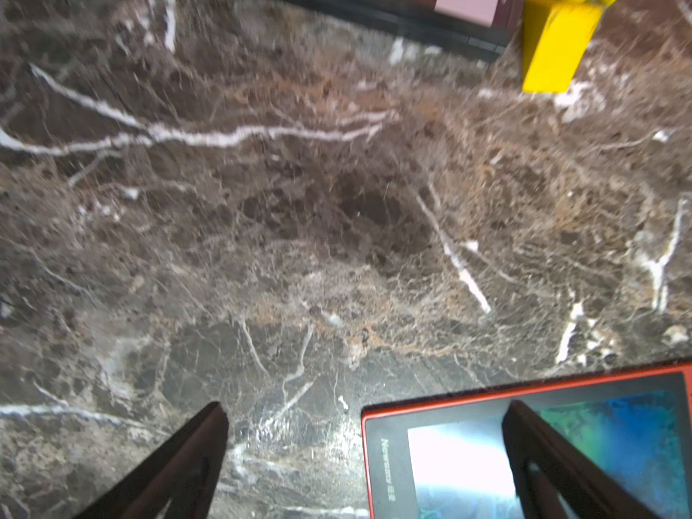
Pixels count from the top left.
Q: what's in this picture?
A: a dark marble surface with pale veins, with a red-edged tablet-like device at the bottom right, and a yellow block next to part of a dark object at the top, seen between two dark gripper fingers.
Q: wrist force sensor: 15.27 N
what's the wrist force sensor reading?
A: the wrist force sensor reads 15.27 N.
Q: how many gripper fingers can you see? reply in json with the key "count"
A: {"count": 2}
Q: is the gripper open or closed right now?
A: it's open
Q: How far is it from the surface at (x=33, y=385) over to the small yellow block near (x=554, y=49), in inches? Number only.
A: 14.7
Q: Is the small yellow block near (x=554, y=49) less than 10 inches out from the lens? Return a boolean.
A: True
